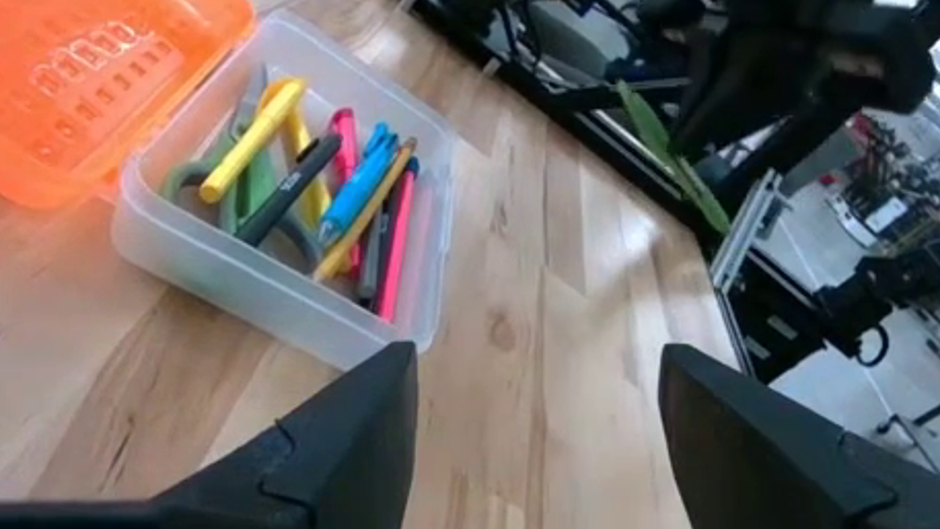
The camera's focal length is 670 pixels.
Query: What two moves in the plane normal to the approach direction would put the TCP in line with the lid @ (33, 19) (centimeters)? No need to be exact.
Result: Left: 21 cm / up: 6 cm
Query: Which one's nearer to the gripper jaws — the box @ (165, 239) or the blue pen @ (352, 196)?
Result: The box
Query: Check whether the end effector's approach axis comes within 5 cm of the black pen @ (321, 151). Answer yes or no.
Result: No
Query: Estimate the camera's range to the lid @ (33, 19). I need it in centimeters. No need to be exact.
Result: Around 29 cm
